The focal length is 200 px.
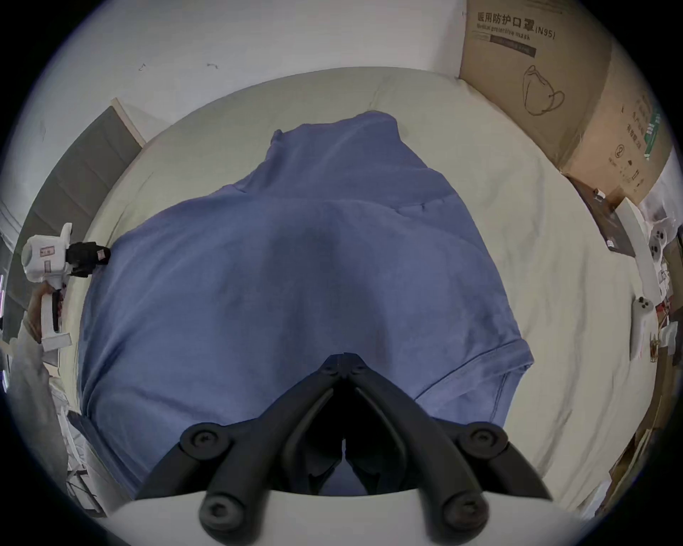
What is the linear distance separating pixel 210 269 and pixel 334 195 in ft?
0.43

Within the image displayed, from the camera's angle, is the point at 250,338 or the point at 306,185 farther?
the point at 306,185

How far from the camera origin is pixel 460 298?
0.414ft

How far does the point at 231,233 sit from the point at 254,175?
7.2 cm

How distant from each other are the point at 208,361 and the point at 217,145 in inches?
13.44

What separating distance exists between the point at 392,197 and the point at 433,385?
0.497ft

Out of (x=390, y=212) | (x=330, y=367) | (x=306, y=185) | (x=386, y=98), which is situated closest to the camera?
(x=330, y=367)

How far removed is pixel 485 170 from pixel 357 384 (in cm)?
25.5

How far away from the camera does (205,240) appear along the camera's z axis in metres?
0.17

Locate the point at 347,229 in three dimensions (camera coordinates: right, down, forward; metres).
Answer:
(0.005, -0.035, 0.159)

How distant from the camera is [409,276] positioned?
5.42 inches

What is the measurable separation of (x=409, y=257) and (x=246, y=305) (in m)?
0.13

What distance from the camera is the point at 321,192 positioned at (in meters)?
0.17

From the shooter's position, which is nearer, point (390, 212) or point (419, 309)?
point (419, 309)

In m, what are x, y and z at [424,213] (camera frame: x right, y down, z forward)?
(0.071, -0.051, 0.158)

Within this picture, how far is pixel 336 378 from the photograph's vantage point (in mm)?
82

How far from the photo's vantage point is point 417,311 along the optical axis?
12.9cm

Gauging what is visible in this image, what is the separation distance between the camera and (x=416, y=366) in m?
0.12

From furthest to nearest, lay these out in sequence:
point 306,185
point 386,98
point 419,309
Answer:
point 386,98, point 306,185, point 419,309

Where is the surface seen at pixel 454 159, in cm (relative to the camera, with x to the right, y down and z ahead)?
(13.2, -13.4, 18.8)

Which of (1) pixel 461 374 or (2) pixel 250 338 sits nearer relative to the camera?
(1) pixel 461 374

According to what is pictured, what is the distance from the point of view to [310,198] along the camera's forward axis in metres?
0.17

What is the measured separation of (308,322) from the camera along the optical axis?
0.454 feet
